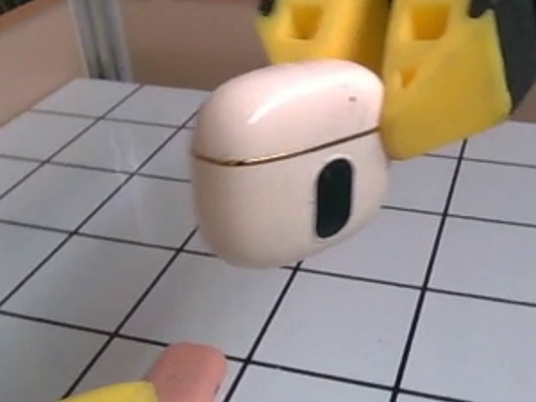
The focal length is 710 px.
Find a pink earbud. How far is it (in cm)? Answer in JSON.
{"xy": [190, 385], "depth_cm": 42.3}
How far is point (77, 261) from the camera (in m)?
0.564
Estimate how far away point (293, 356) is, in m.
0.469
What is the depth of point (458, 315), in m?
0.500
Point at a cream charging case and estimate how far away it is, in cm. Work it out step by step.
Location: (288, 161)
Edges: (281, 64), (296, 260)
Span in pixels = √((296 − 281)² + (260 − 64)²) = 197 px
Physical span ≈ 4.3 cm
Distance = focal length × physical span ÷ span in pixels = 710 × 4.3 ÷ 197 = 15.5 cm
